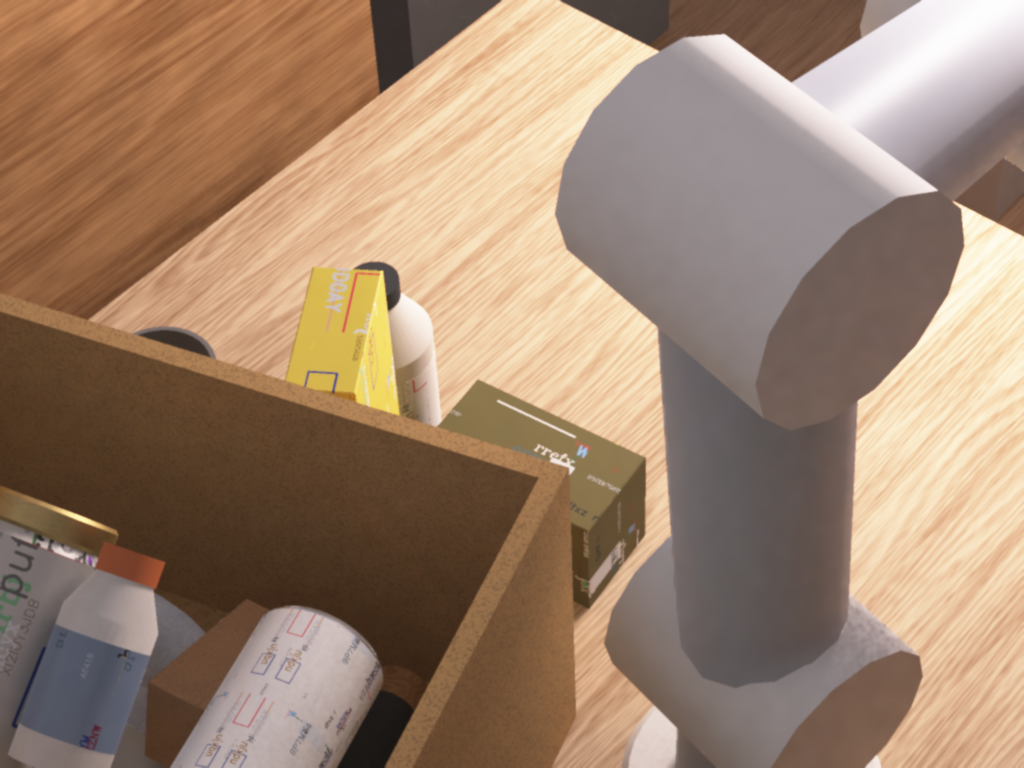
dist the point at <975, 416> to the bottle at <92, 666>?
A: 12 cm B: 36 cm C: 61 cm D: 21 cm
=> C: 61 cm
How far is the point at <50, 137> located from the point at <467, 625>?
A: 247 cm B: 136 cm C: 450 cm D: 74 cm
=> D: 74 cm
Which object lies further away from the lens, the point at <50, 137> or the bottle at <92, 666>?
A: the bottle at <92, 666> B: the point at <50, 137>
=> B: the point at <50, 137>
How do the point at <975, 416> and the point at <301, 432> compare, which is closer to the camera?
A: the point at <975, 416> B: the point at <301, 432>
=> B: the point at <301, 432>
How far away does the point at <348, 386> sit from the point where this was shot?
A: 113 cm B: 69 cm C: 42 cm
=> A: 113 cm
